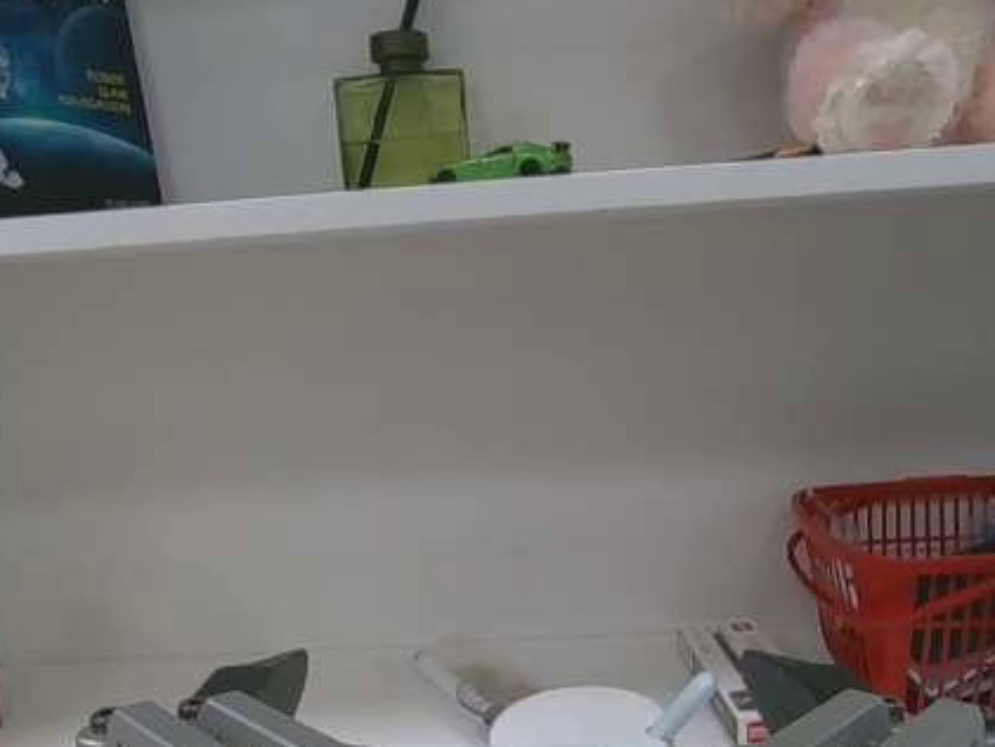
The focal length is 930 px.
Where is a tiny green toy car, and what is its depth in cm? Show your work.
Location: (504, 161)
Opposite edges: (448, 165), (571, 156)
Size in the image = sqrt((571 - 448)^2 + (165 - 156)^2) = 123 px
Actual size ≈ 6.8 cm
Depth = focal length * actual size / size in the image = 930 * 6.8 / 123 = 51.4 cm
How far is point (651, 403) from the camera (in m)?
0.711
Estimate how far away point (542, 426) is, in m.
0.719
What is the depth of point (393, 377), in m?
0.715
